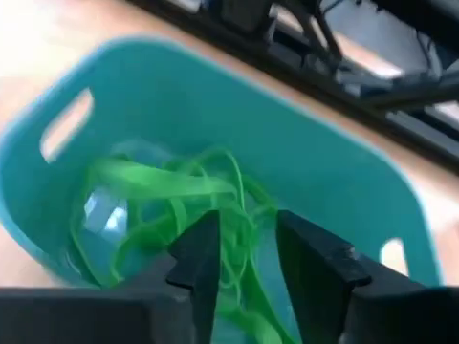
### Approach-axis distance from fingertips to the teal basket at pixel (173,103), please. Give it in centimetres.
around 6.0 centimetres

### Move the jaws to point at the teal basket: how far each way in centimetres?
left by 3.3 centimetres; up by 3.6 centimetres

